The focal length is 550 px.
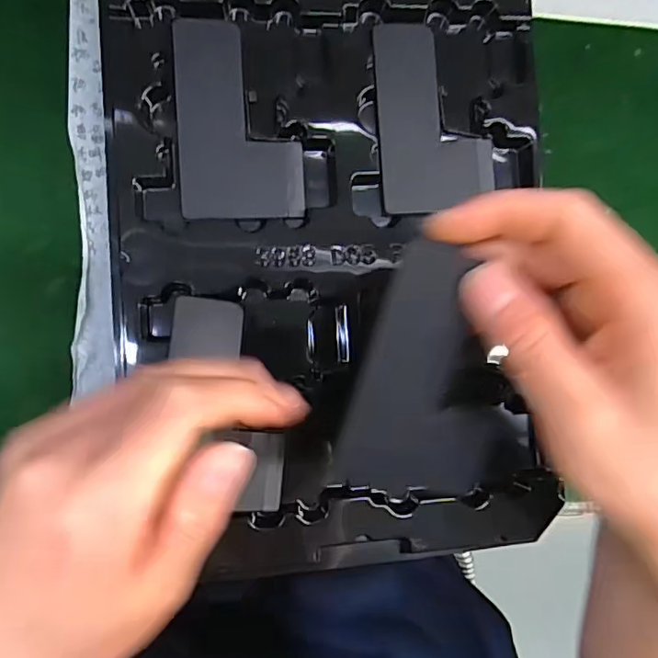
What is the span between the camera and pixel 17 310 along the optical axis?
11.35 inches

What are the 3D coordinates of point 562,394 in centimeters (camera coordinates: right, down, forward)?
(7.4, 2.1, 17.6)

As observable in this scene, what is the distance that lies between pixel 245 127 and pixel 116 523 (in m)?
0.19

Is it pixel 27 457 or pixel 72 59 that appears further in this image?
pixel 72 59

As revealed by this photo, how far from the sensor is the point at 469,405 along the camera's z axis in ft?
0.70

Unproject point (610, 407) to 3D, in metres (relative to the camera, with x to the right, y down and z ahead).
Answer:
(0.087, 0.024, 0.170)

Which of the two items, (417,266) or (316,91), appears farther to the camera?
(316,91)

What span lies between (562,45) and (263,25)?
18.9 cm

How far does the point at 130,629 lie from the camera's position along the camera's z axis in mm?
188

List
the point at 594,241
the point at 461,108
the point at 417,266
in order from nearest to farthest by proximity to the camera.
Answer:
the point at 594,241, the point at 417,266, the point at 461,108

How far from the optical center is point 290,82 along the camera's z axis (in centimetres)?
27.3

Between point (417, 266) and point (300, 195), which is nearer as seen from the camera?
point (417, 266)

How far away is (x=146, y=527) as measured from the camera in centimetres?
16.6

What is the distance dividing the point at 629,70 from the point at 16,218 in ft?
1.22

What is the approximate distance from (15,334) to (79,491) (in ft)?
0.53

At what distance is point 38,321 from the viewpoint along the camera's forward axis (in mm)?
289

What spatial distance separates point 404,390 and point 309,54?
0.18 meters

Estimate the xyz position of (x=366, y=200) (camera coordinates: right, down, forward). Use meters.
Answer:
(0.019, -0.064, 0.277)

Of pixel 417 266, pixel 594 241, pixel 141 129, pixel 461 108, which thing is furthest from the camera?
pixel 461 108

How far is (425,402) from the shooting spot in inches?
8.12

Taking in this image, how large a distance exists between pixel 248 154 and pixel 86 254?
104 mm

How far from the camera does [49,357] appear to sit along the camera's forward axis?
0.29m

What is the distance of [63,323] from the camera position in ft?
0.95
